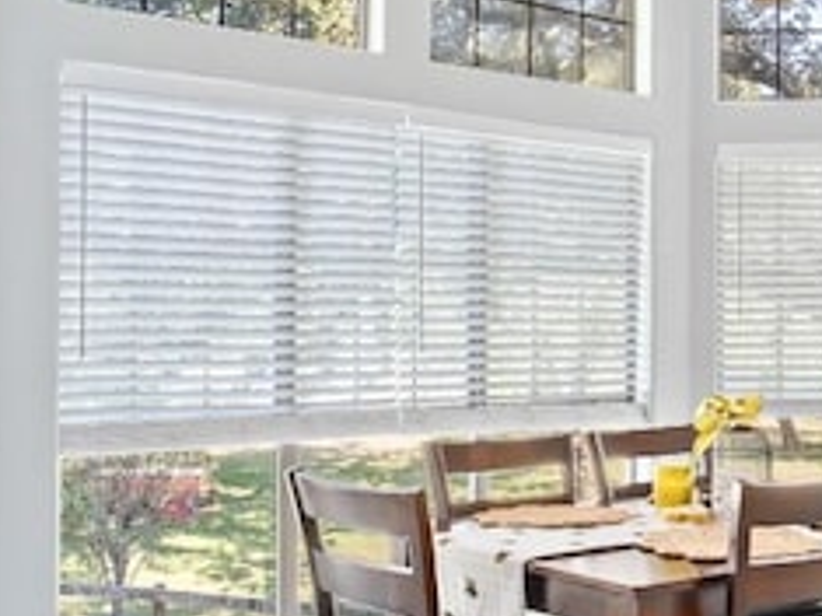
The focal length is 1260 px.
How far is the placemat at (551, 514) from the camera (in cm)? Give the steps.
Edge pixels: (472, 515), (631, 515)
True span ≈ 38.2 cm
Apparent span = 631 - 472 = 159 px
Depth = focal length * true span / apparent span = 1260 * 38.2 / 159 = 302.7 cm
